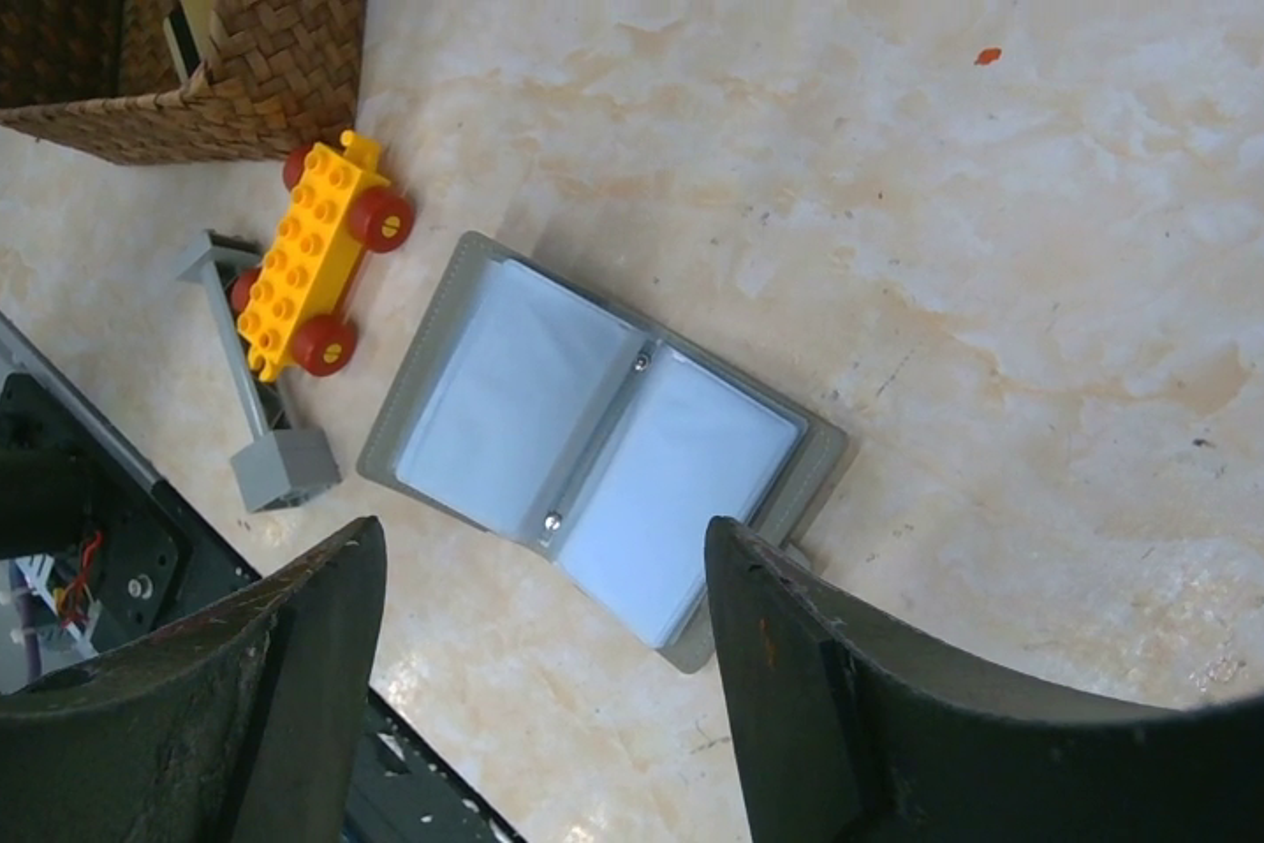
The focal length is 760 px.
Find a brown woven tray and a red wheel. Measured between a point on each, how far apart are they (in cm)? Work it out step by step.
Brown woven tray: pixel (64, 58), depth ≈ 42.5 cm
Red wheel: pixel (381, 217), depth ≈ 32.7 cm
Difference in the image plane ≈ 23.5 cm
Depth difference = 42.5 - 32.7 = 9.8 cm
Straight-line distance = sqrt(difference in the image plane^2 + depth difference^2) = sqrt(23.5^2 + 9.8^2) = 25.5 cm
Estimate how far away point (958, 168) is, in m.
0.24
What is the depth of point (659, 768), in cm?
29.3
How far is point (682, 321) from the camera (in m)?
0.28
